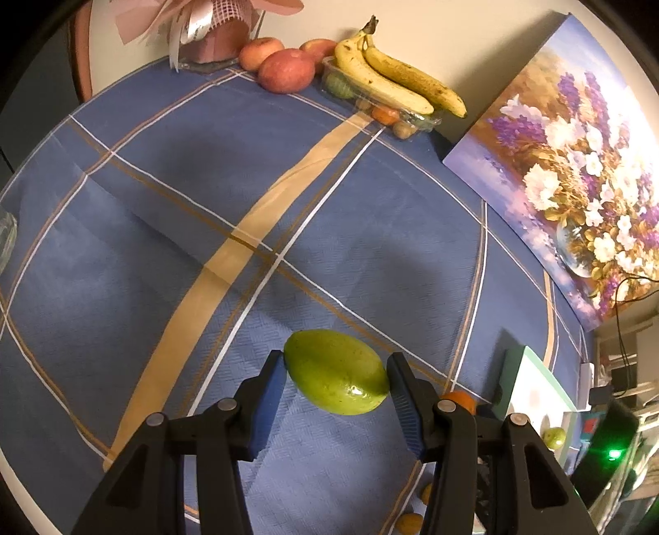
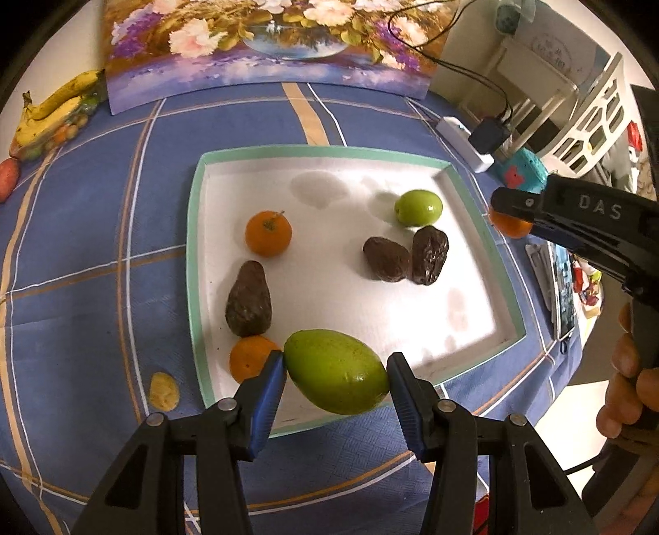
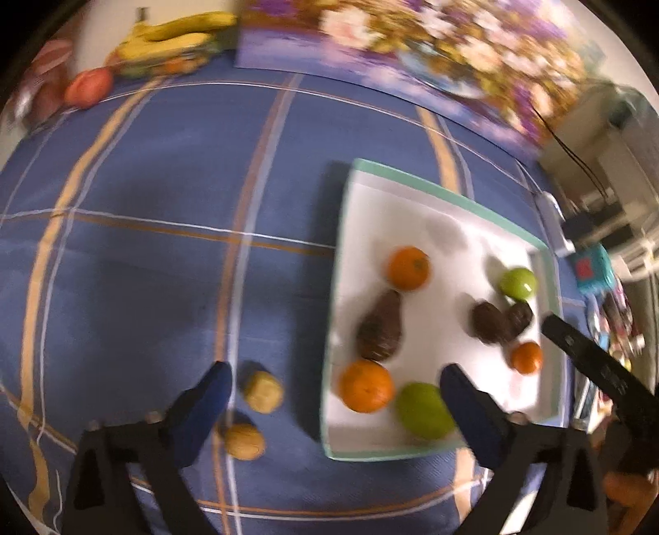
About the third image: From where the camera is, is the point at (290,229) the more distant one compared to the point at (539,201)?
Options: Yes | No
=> No
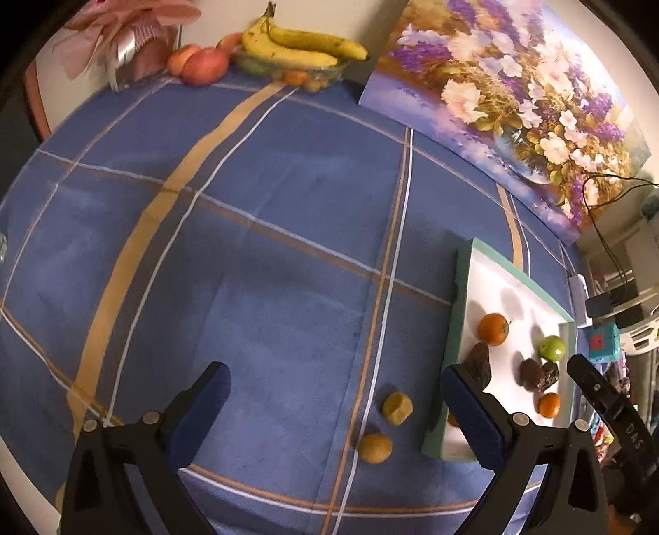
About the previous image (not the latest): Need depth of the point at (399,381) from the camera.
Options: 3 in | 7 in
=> 7 in
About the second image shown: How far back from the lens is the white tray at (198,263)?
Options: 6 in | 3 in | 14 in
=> 6 in
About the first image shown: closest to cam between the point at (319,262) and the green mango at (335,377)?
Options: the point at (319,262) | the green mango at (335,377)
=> the green mango at (335,377)
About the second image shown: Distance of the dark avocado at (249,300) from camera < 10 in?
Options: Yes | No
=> Yes
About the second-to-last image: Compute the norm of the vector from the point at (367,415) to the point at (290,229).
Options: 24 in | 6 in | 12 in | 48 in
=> 6 in
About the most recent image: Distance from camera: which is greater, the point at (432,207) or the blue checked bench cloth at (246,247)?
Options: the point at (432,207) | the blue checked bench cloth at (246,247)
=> the point at (432,207)
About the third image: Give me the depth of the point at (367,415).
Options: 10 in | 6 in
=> 6 in
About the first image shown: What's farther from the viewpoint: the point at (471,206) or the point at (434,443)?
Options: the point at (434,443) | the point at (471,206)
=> the point at (471,206)
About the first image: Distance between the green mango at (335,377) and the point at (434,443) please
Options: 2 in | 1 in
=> 2 in
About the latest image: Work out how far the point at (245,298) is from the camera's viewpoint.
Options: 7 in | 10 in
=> 7 in
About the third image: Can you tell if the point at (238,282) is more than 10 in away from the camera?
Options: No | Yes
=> No
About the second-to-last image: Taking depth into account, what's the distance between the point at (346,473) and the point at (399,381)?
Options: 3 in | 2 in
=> 3 in
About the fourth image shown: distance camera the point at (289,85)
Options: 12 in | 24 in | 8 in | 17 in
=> 12 in
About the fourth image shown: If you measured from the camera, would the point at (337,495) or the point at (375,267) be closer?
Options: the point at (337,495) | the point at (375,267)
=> the point at (337,495)
